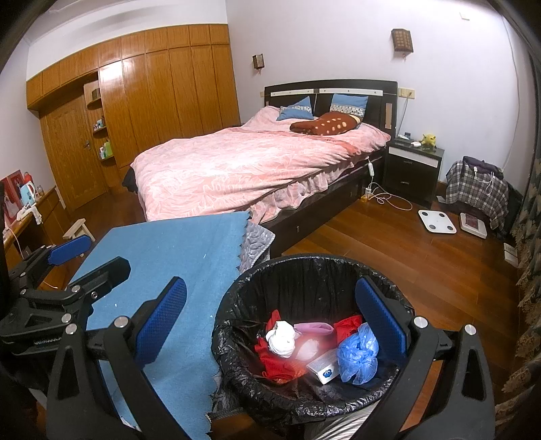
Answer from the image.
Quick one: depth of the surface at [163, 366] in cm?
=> 25.3 centimetres.
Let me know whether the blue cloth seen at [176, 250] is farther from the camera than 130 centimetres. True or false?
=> False.
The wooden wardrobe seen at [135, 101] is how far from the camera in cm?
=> 215.8 centimetres.
